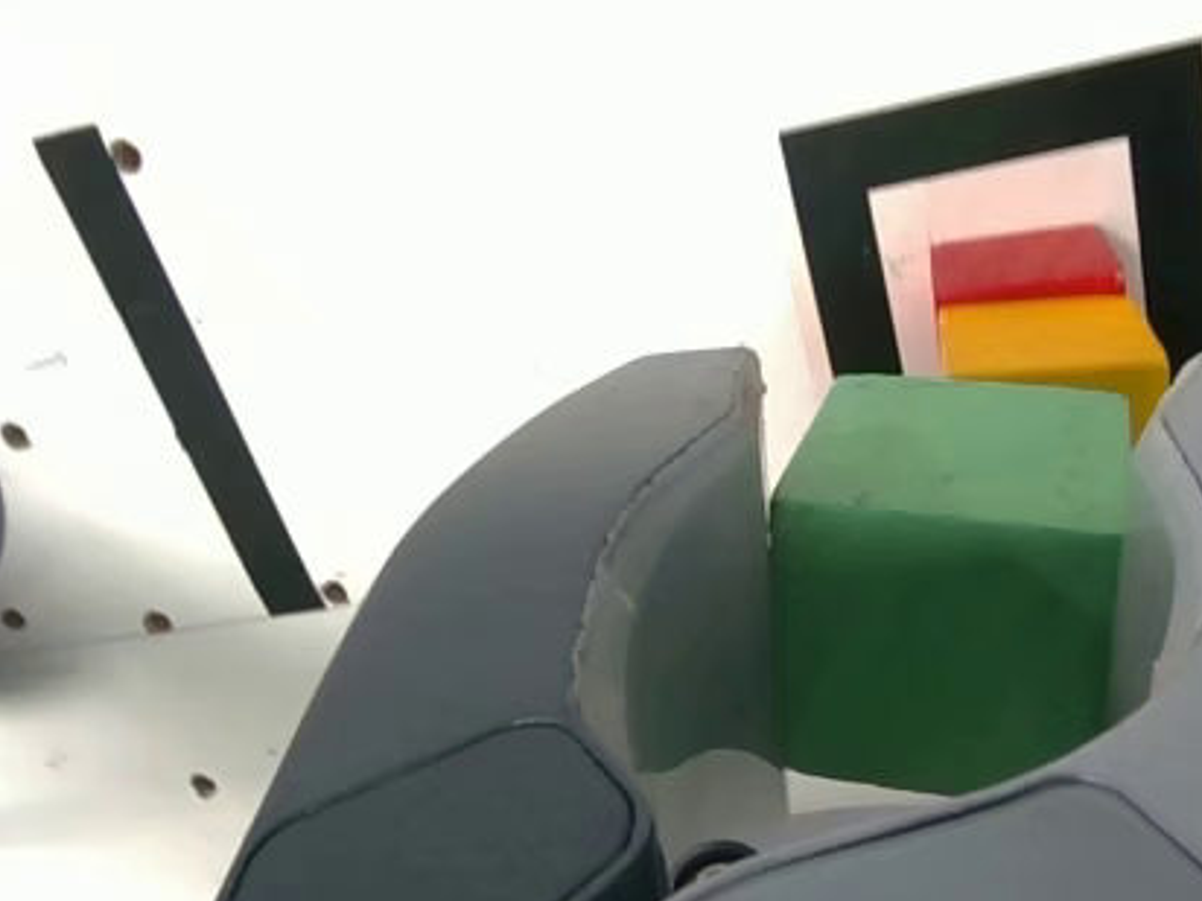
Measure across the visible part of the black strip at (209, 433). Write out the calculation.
Physical span ~ 14.8 cm
Edge pixels: (63, 133), (295, 610)
Span in pixels = sqrt((295 - 63)**2 + (610 - 133)**2) = 530 px
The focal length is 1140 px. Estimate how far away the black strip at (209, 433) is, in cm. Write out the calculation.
Distance = focal length * physical span / span in pixels = 1140 * 14.8 / 530 = 31.8 cm
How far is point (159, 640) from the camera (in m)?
0.36
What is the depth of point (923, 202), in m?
0.27
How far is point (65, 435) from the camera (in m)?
0.33
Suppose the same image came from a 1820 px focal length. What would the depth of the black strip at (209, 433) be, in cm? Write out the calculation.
Distance = focal length * physical span / span in pixels = 1820 * 14.8 / 530 = 50.8 cm
